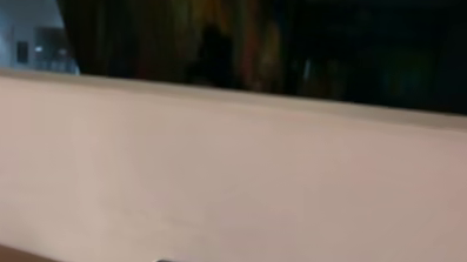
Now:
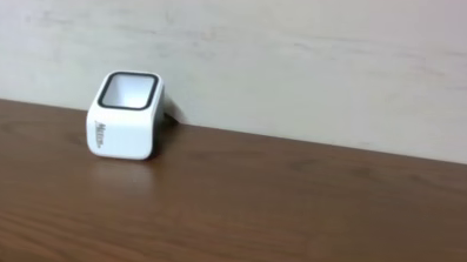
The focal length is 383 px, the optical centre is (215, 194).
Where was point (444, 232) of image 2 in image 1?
out of view
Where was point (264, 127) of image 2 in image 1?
out of view
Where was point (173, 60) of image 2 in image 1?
[210, 250]
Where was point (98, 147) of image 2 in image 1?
out of view
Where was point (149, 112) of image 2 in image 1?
out of view
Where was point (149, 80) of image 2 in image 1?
out of view
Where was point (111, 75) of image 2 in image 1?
out of view
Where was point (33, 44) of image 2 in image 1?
[94, 221]
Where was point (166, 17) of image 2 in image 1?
[208, 216]
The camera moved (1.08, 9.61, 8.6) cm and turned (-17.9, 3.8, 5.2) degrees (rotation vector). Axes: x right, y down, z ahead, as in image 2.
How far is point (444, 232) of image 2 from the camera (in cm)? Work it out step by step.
Same point in image 1: out of view, so can't triangulate
Depth ≈ 41.6 cm
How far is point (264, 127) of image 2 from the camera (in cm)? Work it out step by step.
Same point in image 1: out of view, so can't triangulate
Depth ≈ 60.8 cm
